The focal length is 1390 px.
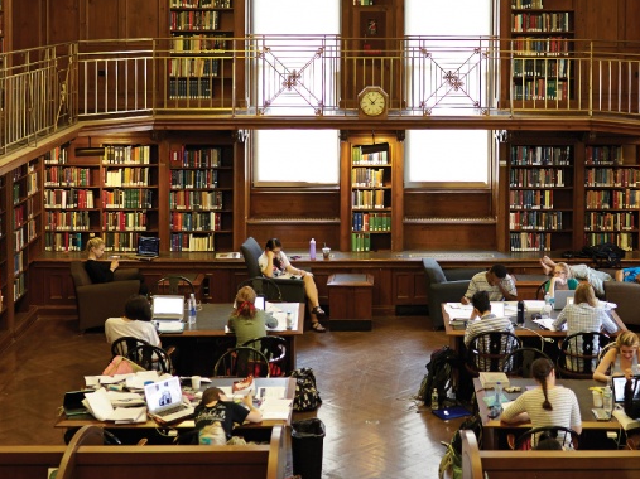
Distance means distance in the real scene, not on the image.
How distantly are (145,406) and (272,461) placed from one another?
2.73 metres

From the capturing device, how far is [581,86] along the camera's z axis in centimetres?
1516

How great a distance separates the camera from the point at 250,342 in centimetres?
1069

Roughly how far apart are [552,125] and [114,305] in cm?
488

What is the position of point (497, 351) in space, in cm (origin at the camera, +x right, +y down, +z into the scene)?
(139, 87, 1080)

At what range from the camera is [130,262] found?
48.1ft

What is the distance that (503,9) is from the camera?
15212 millimetres

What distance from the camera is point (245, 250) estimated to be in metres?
14.0

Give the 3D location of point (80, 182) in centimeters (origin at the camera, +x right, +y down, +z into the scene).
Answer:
(-260, -62, 1517)

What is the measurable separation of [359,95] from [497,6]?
2.05 meters

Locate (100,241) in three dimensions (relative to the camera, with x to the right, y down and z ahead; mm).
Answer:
(-2145, 19, 13659)

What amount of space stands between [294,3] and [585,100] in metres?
3.42

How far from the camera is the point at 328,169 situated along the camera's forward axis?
1579 cm

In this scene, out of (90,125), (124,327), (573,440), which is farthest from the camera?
(90,125)

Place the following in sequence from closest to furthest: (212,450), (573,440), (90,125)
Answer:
(212,450)
(573,440)
(90,125)

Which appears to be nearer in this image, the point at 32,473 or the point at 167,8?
the point at 32,473

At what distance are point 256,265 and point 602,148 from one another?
4097 mm

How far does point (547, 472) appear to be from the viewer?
257 inches

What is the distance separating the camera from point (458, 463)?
337 inches

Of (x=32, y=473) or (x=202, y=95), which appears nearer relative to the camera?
(x=32, y=473)

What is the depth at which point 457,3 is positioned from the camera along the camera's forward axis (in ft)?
51.0

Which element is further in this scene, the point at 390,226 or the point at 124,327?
the point at 390,226

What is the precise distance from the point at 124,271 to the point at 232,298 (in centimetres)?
126
